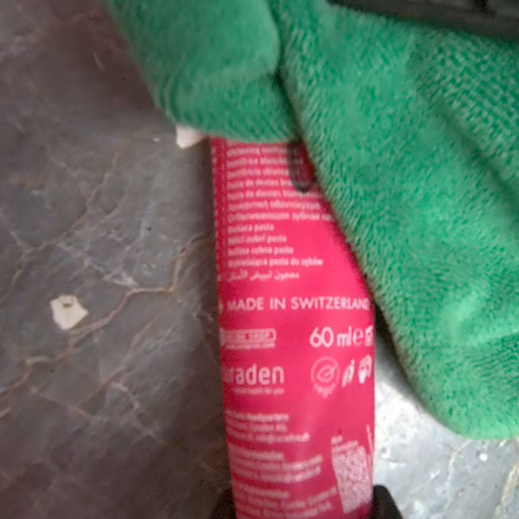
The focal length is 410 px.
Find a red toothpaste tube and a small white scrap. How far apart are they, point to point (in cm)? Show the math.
Red toothpaste tube: pixel (293, 298), depth ≈ 8.0 cm
Small white scrap: pixel (66, 305), depth ≈ 9.3 cm
Offset across the image ≈ 5.2 cm
Depth offset = 9.3 - 8.0 = 1.3 cm
Straight-line distance = sqrt(offset across the image^2 + depth offset^2) = sqrt(5.2^2 + 1.3^2) = 5.4 cm
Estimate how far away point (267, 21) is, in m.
0.074
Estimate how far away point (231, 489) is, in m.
0.090
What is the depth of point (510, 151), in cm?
7.8
